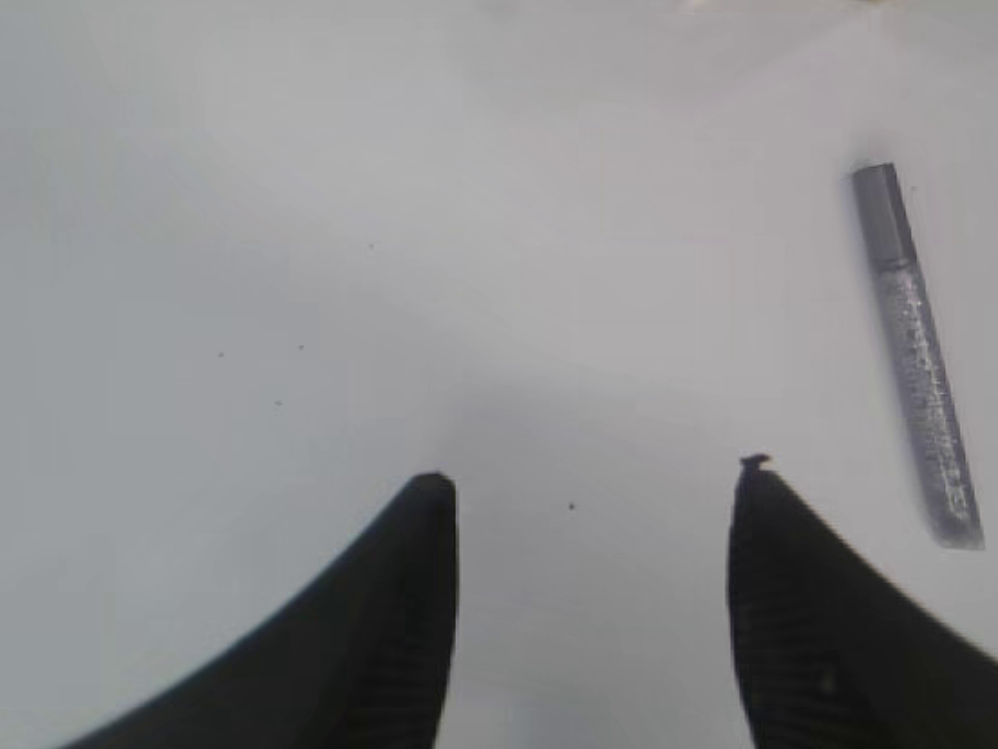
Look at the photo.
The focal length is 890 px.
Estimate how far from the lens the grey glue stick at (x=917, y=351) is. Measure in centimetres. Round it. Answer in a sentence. The grey glue stick at (x=917, y=351) appears at a camera distance of 28 centimetres.
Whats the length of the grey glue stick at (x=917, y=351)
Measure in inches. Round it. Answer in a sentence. The true length of the grey glue stick at (x=917, y=351), not its pixel size, is 5 inches.
